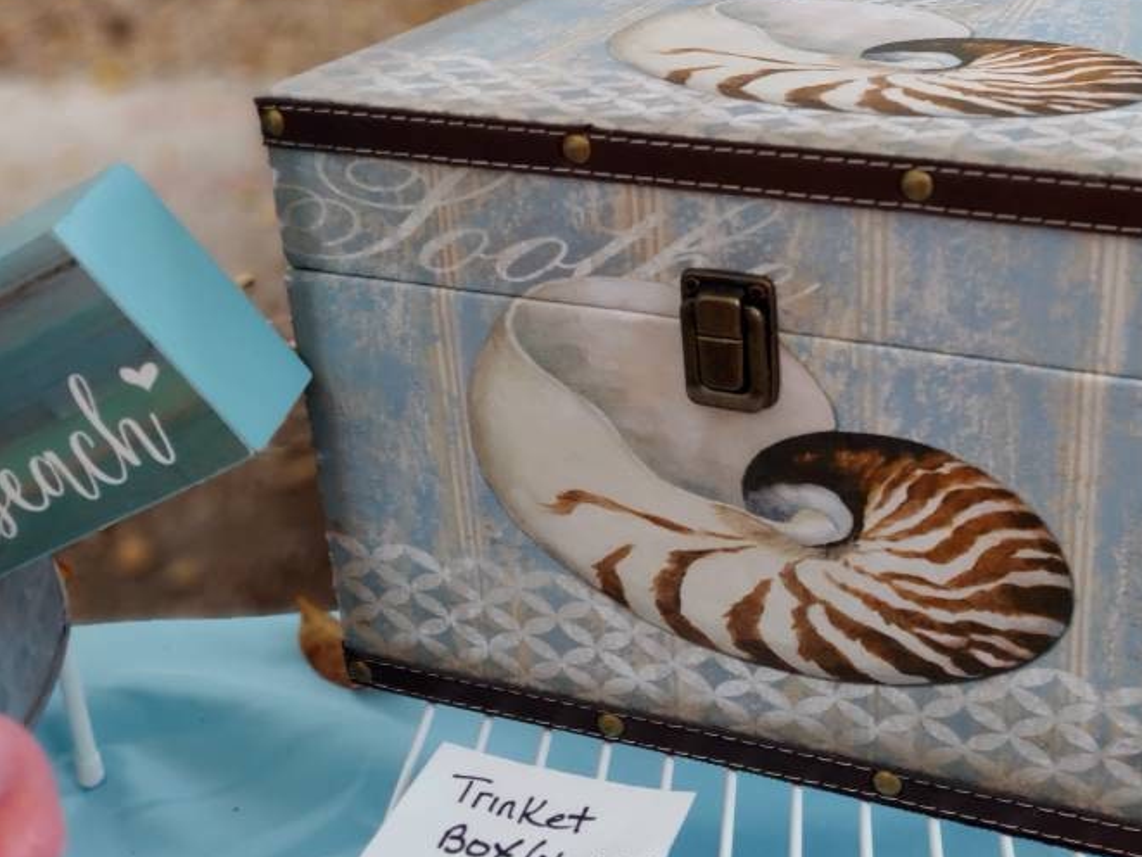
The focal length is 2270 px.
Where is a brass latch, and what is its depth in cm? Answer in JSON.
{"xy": [729, 341], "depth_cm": 54.0}
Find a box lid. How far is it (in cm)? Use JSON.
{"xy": [857, 97], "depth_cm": 54.4}
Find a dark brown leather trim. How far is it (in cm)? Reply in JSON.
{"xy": [790, 170], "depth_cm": 52.2}
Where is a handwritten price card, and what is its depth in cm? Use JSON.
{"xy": [522, 852], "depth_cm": 55.2}
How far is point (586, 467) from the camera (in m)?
0.57
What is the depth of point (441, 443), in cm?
58.9
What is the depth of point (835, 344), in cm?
54.0
